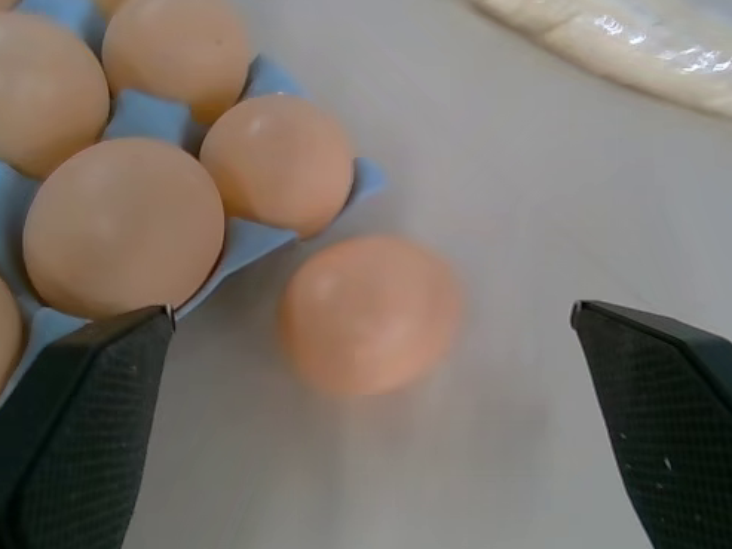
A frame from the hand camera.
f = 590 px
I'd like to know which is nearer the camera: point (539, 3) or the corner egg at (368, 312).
Of point (539, 3) and the corner egg at (368, 312), nearest the camera position is the corner egg at (368, 312).
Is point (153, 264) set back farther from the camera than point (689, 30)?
No
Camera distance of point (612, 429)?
The depth of point (612, 429) is 92 mm.
